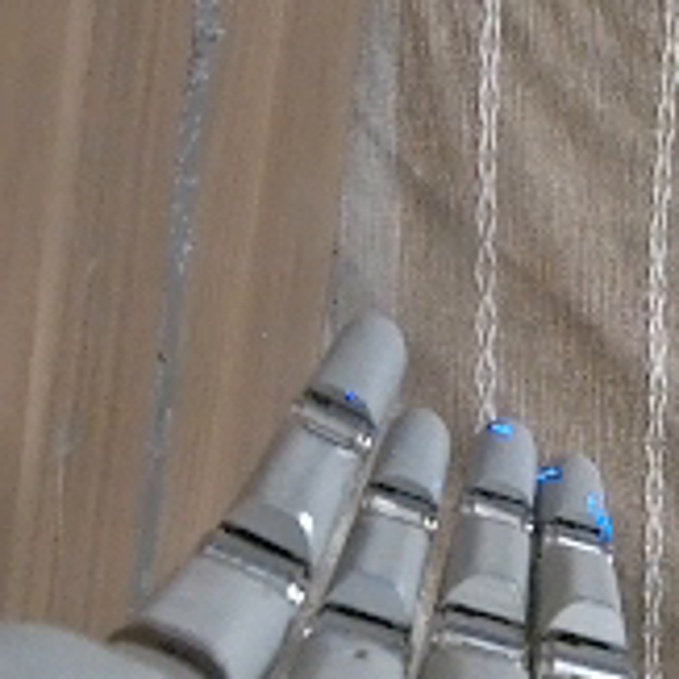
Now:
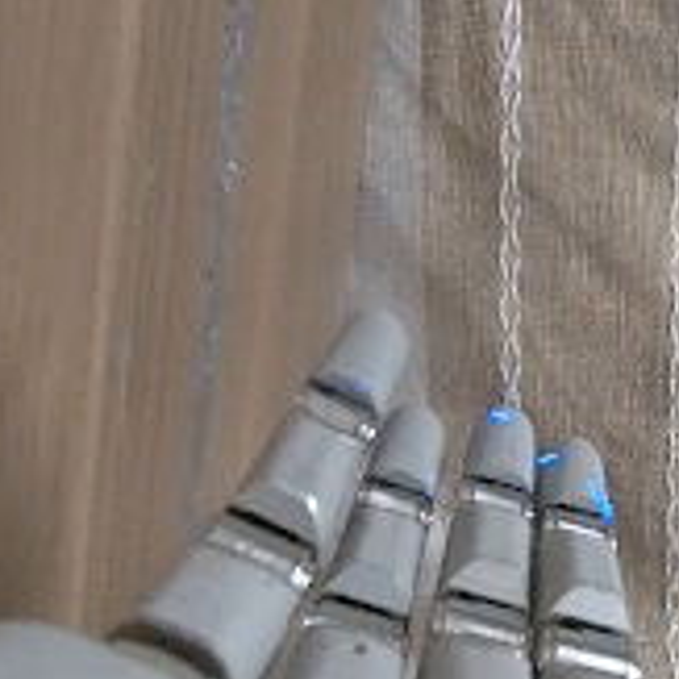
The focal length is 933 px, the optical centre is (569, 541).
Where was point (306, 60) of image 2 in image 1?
[273, 135]
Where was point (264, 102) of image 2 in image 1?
[225, 180]
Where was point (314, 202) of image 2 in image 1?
[283, 272]
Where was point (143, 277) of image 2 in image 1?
[83, 368]
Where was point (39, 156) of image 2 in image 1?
out of view
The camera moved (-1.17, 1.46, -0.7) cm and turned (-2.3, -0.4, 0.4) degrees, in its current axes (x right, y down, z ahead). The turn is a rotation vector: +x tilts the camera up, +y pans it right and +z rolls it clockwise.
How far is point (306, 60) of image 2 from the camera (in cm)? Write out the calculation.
In image 1: (273, 135)
Lens distortion: small, but non-square pixels can throw off triangulation
Depth by eye ~ 37.9 cm
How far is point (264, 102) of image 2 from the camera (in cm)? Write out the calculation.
In image 1: (225, 180)
Lens distortion: small, but non-square pixels can throw off triangulation
Depth by eye ~ 33.5 cm
